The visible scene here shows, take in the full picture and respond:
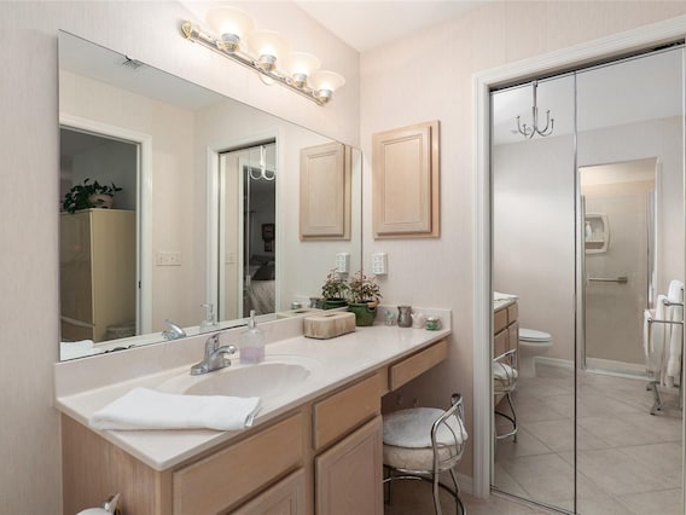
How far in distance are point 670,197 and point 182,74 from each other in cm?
205

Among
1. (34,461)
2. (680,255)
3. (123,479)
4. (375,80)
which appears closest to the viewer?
(123,479)

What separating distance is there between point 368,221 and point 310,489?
4.99ft

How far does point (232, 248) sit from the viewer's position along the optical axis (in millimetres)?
1701

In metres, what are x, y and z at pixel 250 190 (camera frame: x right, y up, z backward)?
(-0.44, 0.32, -1.81)

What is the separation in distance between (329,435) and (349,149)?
5.38 feet

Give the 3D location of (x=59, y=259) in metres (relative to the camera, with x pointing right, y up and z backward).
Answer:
(-0.85, -0.01, -1.15)

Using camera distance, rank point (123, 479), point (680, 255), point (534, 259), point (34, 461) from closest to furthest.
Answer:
1. point (123, 479)
2. point (34, 461)
3. point (680, 255)
4. point (534, 259)

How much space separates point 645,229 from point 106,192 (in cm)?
215

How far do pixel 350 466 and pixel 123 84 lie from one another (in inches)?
60.5

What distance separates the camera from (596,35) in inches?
66.0

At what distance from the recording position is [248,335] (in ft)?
4.96

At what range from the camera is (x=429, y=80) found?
2.12m

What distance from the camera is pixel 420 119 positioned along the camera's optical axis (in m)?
2.16

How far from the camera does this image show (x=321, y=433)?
1231mm

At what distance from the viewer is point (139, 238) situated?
1366mm

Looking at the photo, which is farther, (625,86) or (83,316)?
(625,86)

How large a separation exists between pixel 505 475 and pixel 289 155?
2.00 m

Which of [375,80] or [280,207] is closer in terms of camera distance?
[280,207]

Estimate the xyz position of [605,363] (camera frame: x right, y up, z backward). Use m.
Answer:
(1.22, -0.49, -1.77)

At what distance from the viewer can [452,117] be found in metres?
2.05

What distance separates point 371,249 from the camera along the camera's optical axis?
236cm

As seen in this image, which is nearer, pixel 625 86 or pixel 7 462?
pixel 7 462
